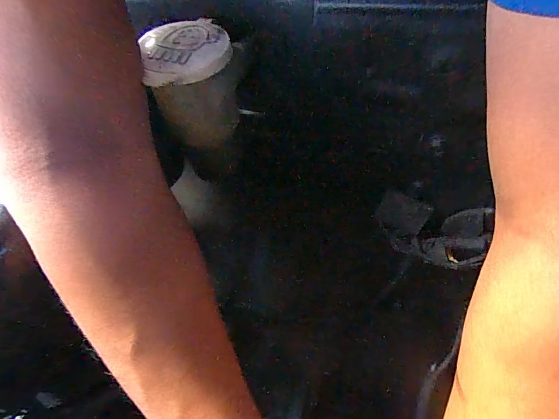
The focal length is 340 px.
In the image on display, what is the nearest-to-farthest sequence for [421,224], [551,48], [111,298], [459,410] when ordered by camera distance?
[551,48]
[111,298]
[459,410]
[421,224]

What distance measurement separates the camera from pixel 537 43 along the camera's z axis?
0.134 meters

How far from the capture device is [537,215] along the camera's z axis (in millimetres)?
151

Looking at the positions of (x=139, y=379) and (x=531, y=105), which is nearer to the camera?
(x=531, y=105)

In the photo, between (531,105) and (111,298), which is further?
(111,298)

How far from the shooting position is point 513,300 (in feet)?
0.534

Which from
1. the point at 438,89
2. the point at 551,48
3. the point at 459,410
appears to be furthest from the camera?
the point at 438,89

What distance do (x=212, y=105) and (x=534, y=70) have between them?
0.615 ft

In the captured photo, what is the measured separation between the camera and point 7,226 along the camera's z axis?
0.670ft

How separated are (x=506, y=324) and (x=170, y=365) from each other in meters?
0.177

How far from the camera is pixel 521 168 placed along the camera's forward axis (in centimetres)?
15.2

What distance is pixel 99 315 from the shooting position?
17.8cm

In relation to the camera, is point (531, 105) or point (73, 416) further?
point (73, 416)

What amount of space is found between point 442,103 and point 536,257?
6.32 inches

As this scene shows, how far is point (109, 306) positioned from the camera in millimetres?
177

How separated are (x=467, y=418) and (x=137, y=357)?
203mm

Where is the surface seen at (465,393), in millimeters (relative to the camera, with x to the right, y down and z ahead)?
(117, 116, 215)

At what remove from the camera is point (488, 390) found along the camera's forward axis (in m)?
0.192

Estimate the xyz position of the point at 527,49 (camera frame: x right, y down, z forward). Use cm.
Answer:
(10.0, -6.5, 13.7)

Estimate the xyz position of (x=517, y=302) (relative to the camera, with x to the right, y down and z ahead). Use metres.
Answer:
(0.112, 0.044, 0.161)

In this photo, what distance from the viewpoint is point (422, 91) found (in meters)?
0.279

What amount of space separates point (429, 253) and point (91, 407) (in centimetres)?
33.5
